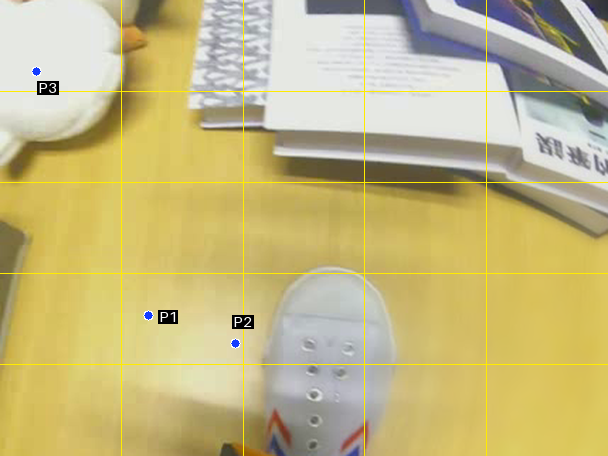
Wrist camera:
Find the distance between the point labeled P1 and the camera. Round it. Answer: From the look of it, the point labeled P1 is 13 inches from the camera.
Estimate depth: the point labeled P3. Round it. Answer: From the lens, the point labeled P3 is about 12 inches away.
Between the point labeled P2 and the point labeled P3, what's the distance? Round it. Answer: The segment joining the point labeled P2 and the point labeled P3 has a length of 11 inches.
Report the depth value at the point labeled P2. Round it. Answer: The camera depth at the point labeled P2 is 13 inches.
